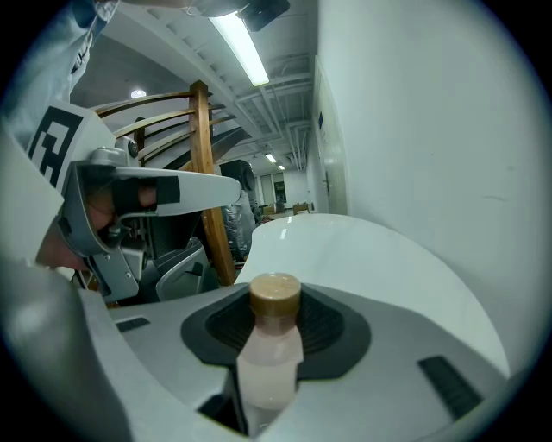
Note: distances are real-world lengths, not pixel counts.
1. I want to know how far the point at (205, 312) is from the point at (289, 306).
Around 0.054 m.
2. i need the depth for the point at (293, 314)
Around 0.084 m.
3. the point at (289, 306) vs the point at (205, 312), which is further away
The point at (289, 306).
